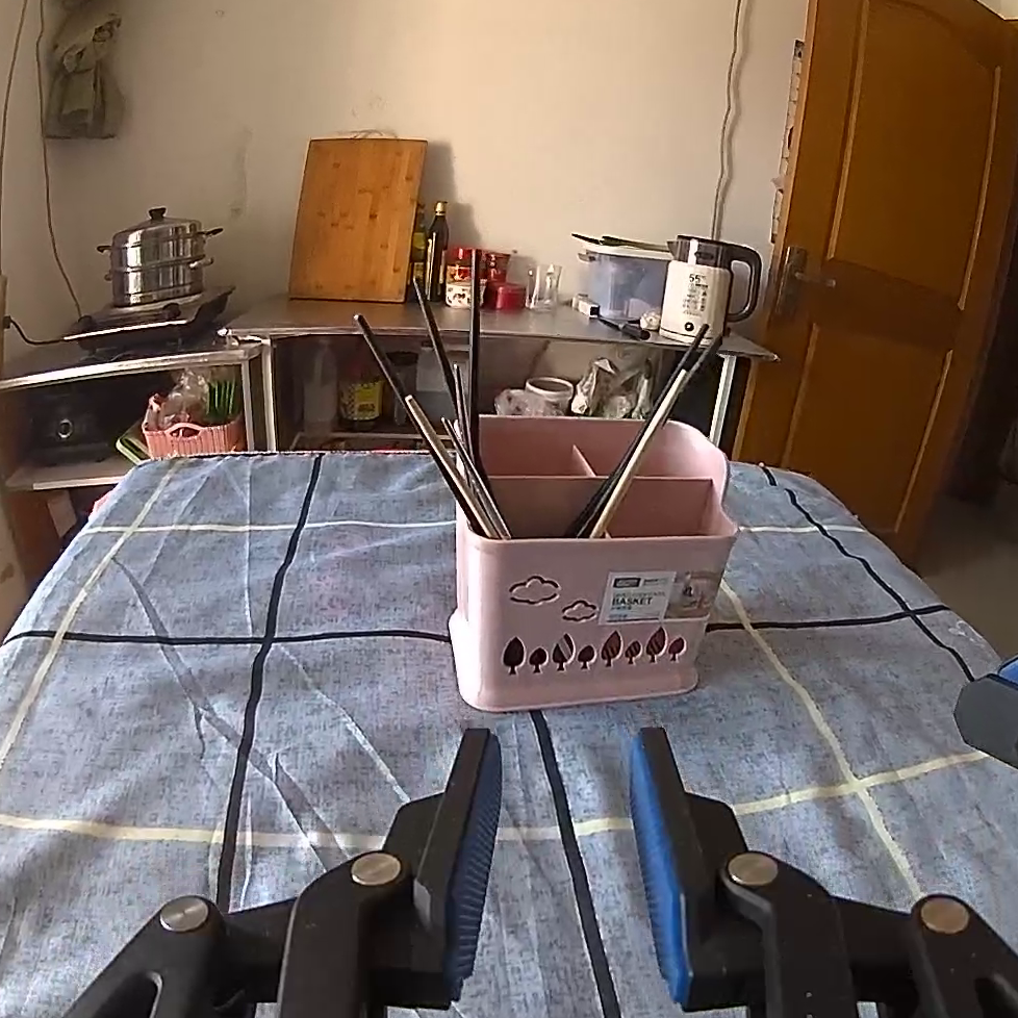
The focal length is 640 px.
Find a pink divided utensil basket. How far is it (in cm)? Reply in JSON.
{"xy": [557, 621], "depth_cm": 34.2}
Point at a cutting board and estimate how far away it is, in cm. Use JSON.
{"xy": [355, 217], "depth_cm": 135.0}
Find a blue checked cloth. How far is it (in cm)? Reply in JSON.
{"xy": [239, 631], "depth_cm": 38.1}
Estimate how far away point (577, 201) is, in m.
1.494
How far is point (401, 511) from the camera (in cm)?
53.9
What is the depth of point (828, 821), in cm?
30.6
